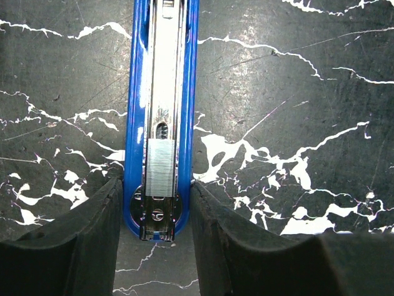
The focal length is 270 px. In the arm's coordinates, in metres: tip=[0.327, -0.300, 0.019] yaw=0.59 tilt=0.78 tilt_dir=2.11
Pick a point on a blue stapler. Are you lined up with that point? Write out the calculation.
Blue stapler: pixel (163, 94)
Going straight down, the gripper lands at: (156, 185)
Offset right in the picture: about 0.003 m
Offset up in the picture: about 0.047 m
Picture right, in the arm's axes = (cos(yaw), sin(yaw)) = (cos(0.59), sin(0.59)) = (0.831, 0.556)
Picture up, in the arm's axes = (-sin(yaw), cos(yaw)) = (-0.556, 0.831)
Move = offset right * picture right + offset up * picture up = 0.003 * (0.831, 0.556) + 0.047 * (-0.556, 0.831) = (-0.024, 0.041) m
New position = tip + move = (0.327, -0.300) + (-0.024, 0.041) = (0.303, -0.259) m
Distance to move = sqrt((-0.024)^2 + 0.041^2) = 0.048 m
Lined up (within 0.02 m)? 0.048 >= 0.02, so no
